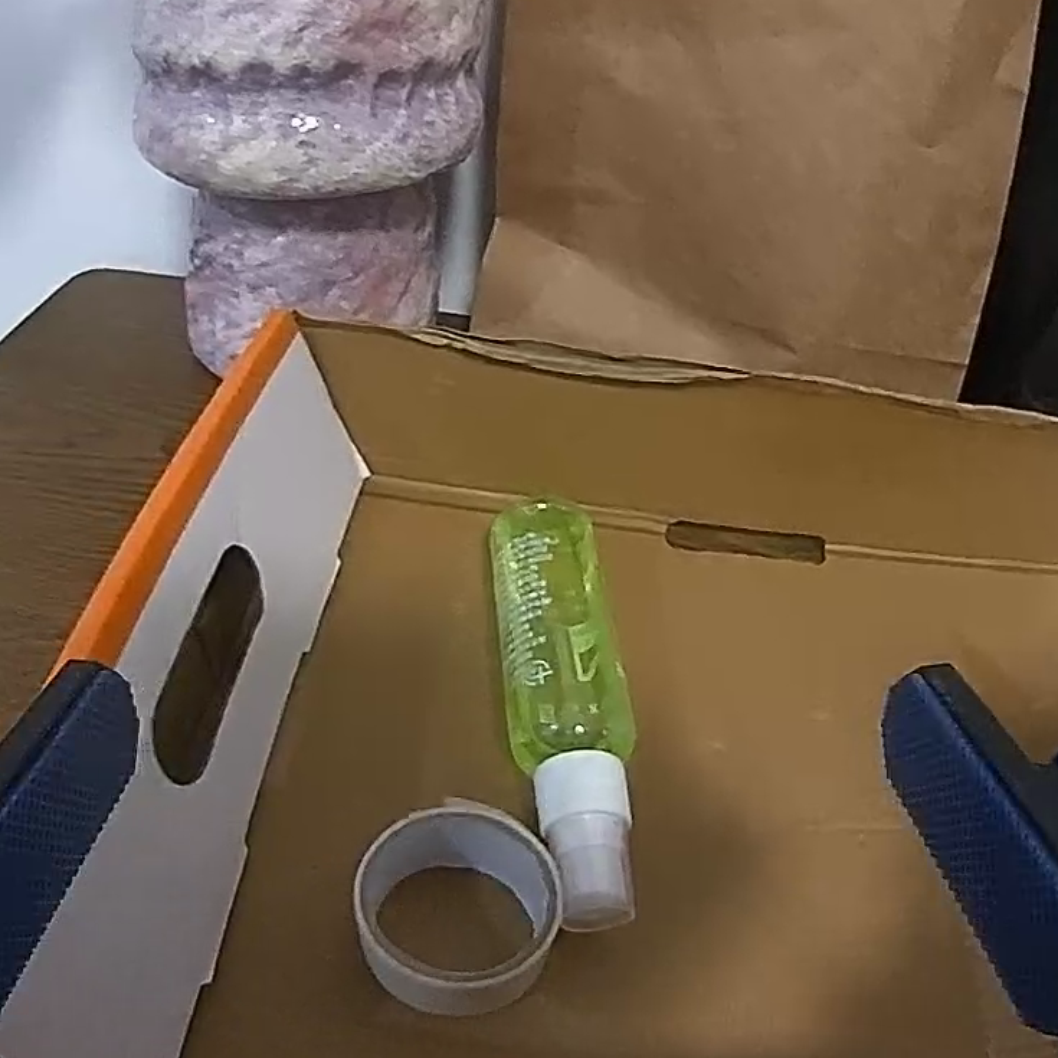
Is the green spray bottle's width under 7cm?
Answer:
Yes
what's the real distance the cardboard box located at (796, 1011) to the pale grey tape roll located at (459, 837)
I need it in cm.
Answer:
9.1cm
